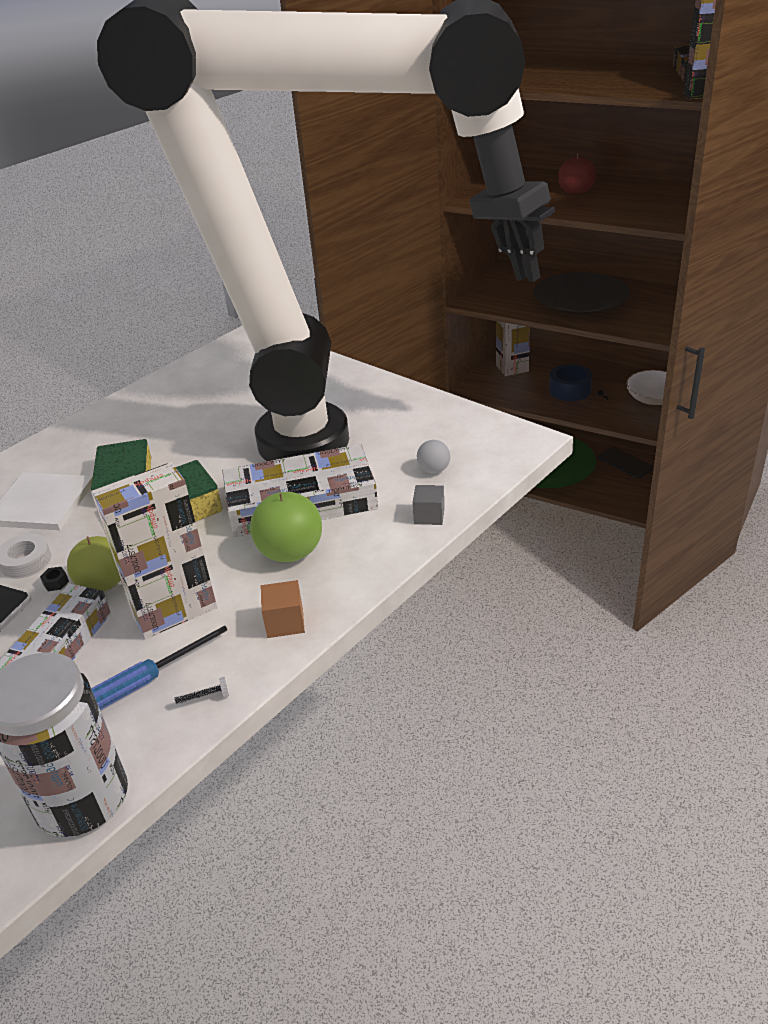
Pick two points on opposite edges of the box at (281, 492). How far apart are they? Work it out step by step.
Real size ≈ 17.5 cm
Edge pixels: (227, 503), (372, 476)
Size in the image = √((372 - 227)² + (503 - 476)²) = 147 px
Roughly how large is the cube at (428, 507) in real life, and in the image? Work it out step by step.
Real size ≈ 4.6 cm
Edge pixels: (428, 485), (428, 524)
Size in the image = 524 - 485 = 39 px
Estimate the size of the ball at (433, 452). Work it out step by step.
Real size ≈ 4.1 cm
Edge pixels: (433, 440), (433, 473)
Size in the image = 473 - 440 = 33 px
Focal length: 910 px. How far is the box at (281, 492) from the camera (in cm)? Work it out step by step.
Depth = focal length × real size / size in the image = 910 × 17.5 / 147 = 108.3 cm
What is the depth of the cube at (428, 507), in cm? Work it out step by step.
Depth = focal length × real size / size in the image = 910 × 4.6 / 39 = 107.3 cm
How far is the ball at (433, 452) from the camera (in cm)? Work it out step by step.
Depth = focal length × real size / size in the image = 910 × 4.1 / 33 = 113.1 cm
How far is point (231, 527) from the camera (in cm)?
110.1
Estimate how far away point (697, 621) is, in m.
1.997
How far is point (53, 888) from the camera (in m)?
0.744
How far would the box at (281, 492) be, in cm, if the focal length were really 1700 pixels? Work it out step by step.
Depth = focal length × real size / size in the image = 1700 × 17.5 / 147 = 202.4 cm
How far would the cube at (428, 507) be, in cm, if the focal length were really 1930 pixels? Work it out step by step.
Depth = focal length × real size / size in the image = 1930 × 4.6 / 39 = 227.6 cm
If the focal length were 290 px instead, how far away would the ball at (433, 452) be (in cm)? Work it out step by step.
Depth = focal length × real size / size in the image = 290 × 4.1 / 33 = 36.0 cm
